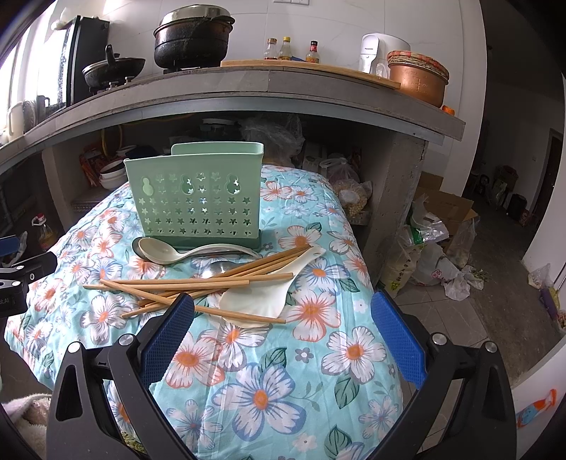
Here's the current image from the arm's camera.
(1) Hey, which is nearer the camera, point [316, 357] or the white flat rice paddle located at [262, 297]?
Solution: That would be point [316, 357].
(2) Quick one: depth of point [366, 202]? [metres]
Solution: Maybe 0.747 metres.
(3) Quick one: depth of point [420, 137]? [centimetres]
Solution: Maybe 52.1 centimetres.
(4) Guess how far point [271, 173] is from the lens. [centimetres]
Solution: Its depth is about 49.5 centimetres.
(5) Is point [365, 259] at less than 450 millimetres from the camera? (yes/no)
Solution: No.
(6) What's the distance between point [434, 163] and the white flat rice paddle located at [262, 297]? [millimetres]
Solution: It comes to 1392 millimetres.
